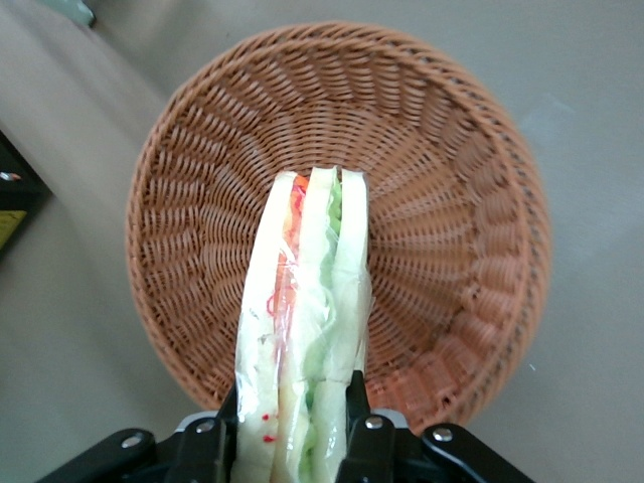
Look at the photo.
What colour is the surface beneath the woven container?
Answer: Grey
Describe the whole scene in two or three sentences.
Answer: A black gripper at the bottom of the view holds a sandwich in clear plastic wrapping, with layers of white bread and red and green fillings. Behind it is a round, empty-looking woven basket on a plain grey surface. Part of a dark object with a yellow area shows at the left edge.
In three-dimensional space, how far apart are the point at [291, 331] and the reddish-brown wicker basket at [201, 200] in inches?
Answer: 8.5 inches
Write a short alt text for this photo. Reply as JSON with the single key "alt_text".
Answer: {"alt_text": "A black gripper holding a plastic-wrapped sandwich above a round wicker basket"}
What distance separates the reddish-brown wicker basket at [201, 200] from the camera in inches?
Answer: 12.9 inches
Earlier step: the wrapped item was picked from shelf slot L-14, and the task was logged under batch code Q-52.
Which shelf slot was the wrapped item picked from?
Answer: The wrapped item was picked from shelf slot L-14.
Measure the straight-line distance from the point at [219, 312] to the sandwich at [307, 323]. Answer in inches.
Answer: 8.2 inches
